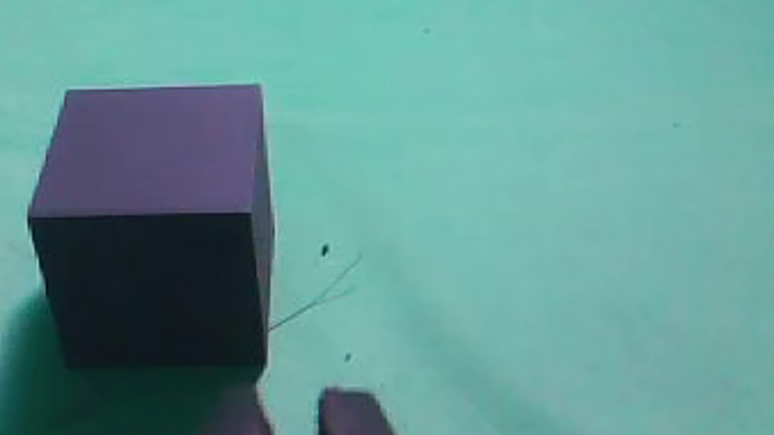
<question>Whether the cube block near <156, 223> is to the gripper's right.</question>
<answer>no</answer>
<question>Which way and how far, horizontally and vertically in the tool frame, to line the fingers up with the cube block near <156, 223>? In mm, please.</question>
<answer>left: 28 millimetres and down: 54 millimetres</answer>
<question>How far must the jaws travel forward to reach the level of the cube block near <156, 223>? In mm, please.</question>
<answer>136 millimetres</answer>
